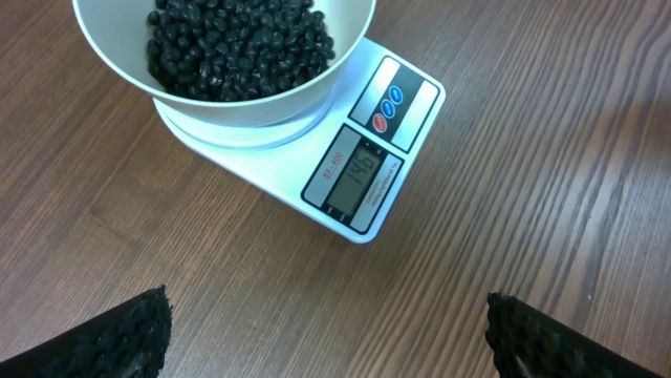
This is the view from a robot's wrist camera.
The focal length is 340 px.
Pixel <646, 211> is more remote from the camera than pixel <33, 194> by 4.3 cm.
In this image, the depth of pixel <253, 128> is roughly 22.8 cm.
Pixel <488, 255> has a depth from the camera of 27.0 cm.
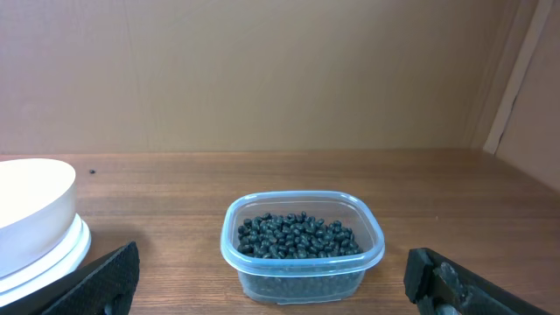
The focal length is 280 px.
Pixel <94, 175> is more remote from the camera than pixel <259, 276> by 27.5 cm.
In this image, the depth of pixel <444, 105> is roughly 62.1 cm.
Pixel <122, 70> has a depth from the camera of 55.4 cm.
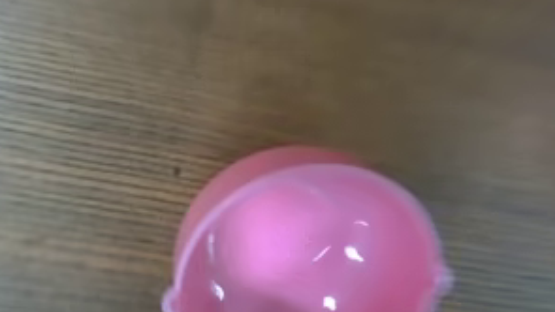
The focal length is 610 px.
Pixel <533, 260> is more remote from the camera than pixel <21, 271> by 4.2 cm.
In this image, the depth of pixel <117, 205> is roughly 19.8 cm.
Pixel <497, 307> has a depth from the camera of 23.3 cm.
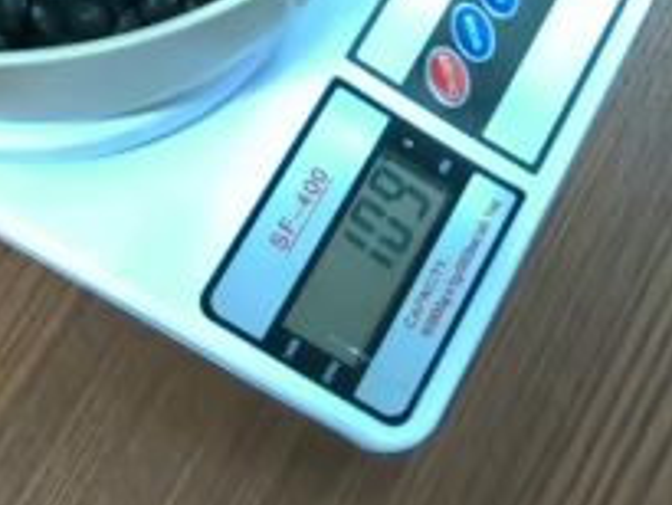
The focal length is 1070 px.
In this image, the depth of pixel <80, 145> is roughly 24.0 cm.
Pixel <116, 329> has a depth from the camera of 26.3 cm.
